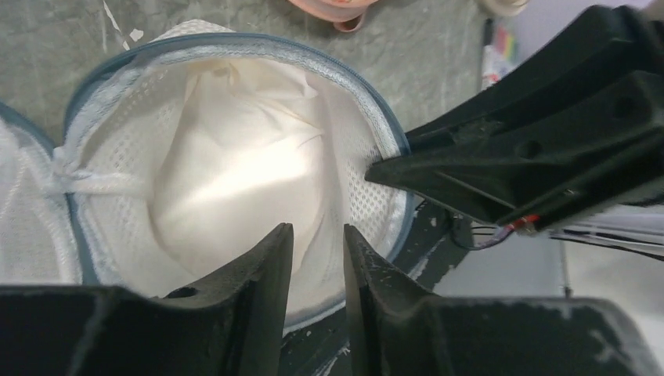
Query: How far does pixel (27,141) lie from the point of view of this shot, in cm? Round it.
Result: 14 cm
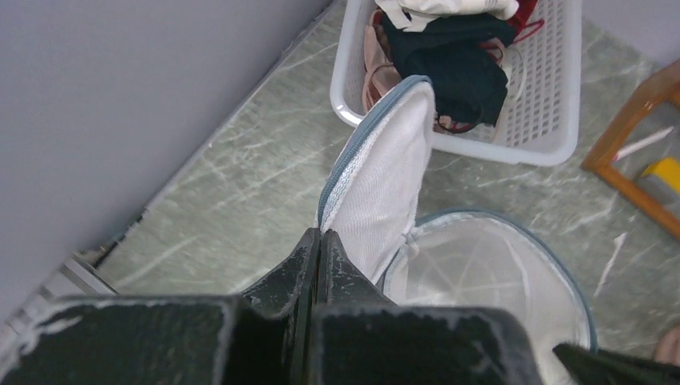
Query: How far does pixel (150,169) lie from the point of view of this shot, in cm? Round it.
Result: 40 cm
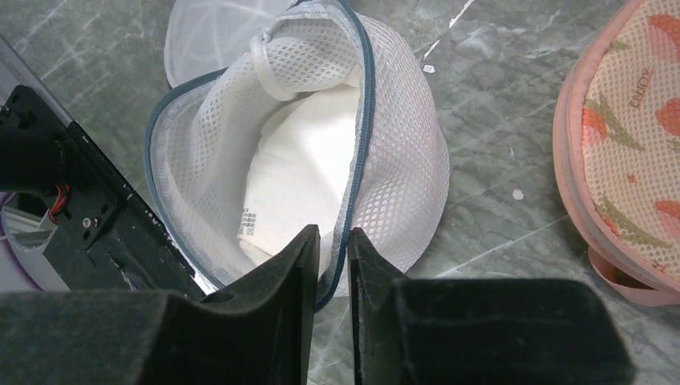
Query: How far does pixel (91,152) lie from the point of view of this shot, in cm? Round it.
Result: 35 cm
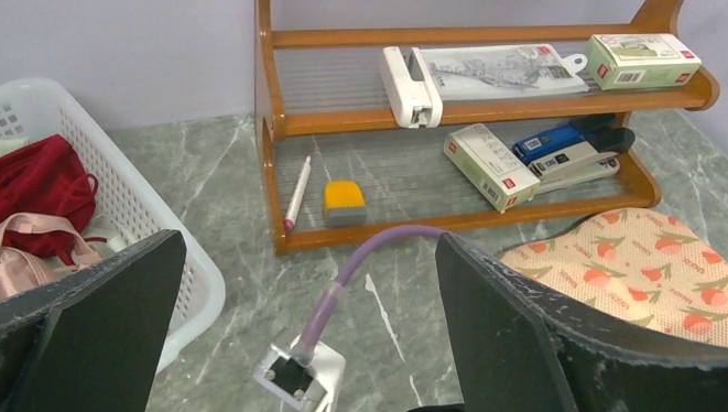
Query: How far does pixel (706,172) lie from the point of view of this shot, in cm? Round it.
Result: 72 cm
